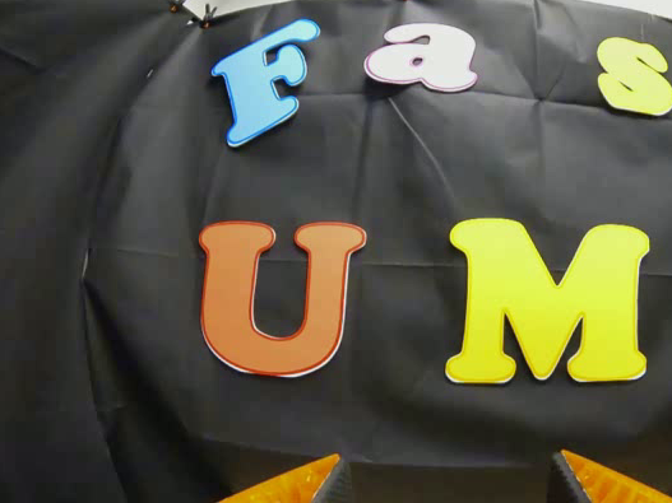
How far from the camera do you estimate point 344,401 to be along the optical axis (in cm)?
60.9

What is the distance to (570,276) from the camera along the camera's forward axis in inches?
21.86

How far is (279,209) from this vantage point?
27.27 inches

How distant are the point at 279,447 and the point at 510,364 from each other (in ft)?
1.363

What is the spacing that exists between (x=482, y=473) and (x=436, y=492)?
3.37 inches

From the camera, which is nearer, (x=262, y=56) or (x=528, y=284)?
(x=528, y=284)

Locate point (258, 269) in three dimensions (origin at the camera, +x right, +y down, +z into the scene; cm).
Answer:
(-13.2, 3.1, 67.9)

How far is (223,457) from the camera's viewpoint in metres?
0.636

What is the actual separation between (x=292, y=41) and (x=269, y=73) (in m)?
0.104

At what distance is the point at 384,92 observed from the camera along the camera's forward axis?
69.7 cm

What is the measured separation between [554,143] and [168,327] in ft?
2.550

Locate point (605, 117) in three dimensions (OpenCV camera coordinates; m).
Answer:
(0.468, -0.303, 0.598)

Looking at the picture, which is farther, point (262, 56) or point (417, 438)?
point (262, 56)

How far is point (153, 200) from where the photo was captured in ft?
2.518

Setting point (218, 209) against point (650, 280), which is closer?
point (650, 280)

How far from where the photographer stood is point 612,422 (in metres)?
0.493

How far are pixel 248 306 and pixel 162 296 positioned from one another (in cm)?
19.0

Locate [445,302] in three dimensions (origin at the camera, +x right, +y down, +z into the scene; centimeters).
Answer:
(16.6, 8.8, 60.0)

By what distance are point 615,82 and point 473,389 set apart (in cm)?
72.2

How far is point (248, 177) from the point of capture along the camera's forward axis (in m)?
0.722

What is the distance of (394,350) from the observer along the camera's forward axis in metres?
0.606
